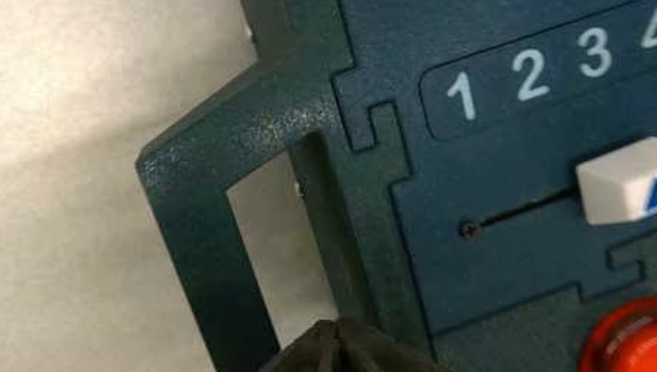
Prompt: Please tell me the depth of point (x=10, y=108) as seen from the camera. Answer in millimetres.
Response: The distance from the camera to point (x=10, y=108) is 193 mm.

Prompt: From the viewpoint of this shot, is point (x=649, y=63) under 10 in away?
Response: yes

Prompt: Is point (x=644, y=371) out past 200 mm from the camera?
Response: no

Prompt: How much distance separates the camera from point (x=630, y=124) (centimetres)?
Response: Looking through the camera, point (x=630, y=124) is about 14.2 cm away.

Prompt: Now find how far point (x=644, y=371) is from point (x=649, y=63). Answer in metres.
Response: distance from point (x=649, y=63) to point (x=644, y=371) is roughly 0.070 m

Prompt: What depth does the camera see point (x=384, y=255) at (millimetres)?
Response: Point (x=384, y=255) lies at roughly 136 mm from the camera.

